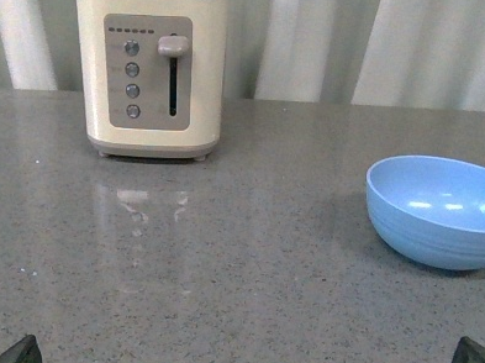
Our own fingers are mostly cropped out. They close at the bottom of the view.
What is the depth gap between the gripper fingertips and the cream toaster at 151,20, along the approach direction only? 17 inches along the approach axis.
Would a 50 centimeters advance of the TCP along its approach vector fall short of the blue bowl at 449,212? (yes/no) no
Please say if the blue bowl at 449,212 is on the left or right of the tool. Right, I think.
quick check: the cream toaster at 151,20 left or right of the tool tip The cream toaster at 151,20? left.
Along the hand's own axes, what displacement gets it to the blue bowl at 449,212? You'd move 9 inches to the right, 5 inches down and 12 inches forward.
